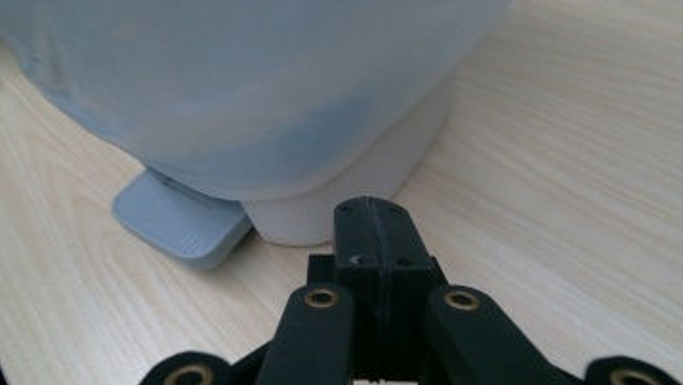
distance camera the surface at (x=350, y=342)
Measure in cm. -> 6.1 cm
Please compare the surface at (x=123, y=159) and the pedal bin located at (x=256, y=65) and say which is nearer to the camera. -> the pedal bin located at (x=256, y=65)
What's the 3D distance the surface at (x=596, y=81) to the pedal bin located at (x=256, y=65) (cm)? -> 24.4 cm
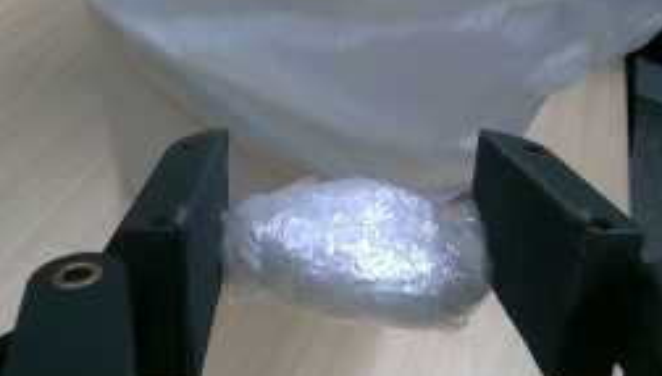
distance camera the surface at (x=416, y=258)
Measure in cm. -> 8.3 cm
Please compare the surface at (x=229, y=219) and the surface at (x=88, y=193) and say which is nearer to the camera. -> the surface at (x=229, y=219)
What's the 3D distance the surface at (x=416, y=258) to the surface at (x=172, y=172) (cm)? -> 3.8 cm
